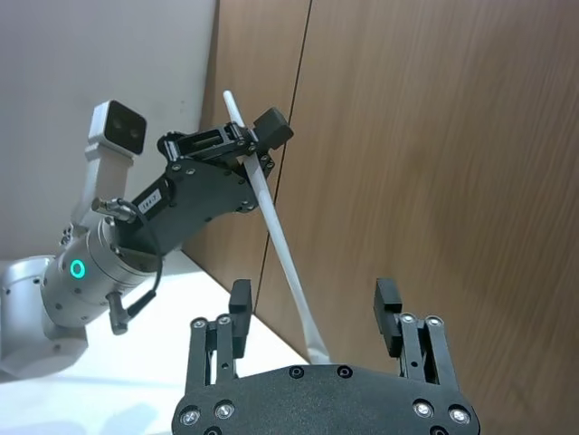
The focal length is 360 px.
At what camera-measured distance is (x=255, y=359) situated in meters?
0.575

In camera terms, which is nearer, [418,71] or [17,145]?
[418,71]

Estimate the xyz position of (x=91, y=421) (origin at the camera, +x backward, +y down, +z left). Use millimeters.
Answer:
(-423, 245, 236)

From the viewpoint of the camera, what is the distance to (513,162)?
33.4cm

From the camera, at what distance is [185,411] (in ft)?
0.338

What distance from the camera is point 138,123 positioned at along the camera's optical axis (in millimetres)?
321

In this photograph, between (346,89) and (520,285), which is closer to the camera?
(520,285)

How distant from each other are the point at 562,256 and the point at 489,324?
0.095 meters

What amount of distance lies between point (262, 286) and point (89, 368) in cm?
31.0

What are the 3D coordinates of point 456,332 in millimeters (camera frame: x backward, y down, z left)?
(-383, 124, -182)

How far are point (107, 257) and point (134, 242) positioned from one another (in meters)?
0.022

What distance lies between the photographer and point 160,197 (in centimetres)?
24.9

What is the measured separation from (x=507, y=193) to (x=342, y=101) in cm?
25.1

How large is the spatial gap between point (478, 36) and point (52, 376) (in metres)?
0.661

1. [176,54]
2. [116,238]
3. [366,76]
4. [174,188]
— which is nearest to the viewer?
[174,188]

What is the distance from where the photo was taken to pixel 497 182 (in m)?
0.347

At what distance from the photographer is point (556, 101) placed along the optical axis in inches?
12.03

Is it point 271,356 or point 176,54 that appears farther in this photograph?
point 176,54

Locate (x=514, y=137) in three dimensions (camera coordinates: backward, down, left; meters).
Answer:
(-0.333, -0.076, -0.213)

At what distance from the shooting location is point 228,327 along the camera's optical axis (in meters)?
0.145

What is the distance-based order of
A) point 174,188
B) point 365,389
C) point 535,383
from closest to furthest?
point 365,389 → point 174,188 → point 535,383

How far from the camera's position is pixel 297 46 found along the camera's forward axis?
566 mm

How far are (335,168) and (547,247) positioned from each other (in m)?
0.278
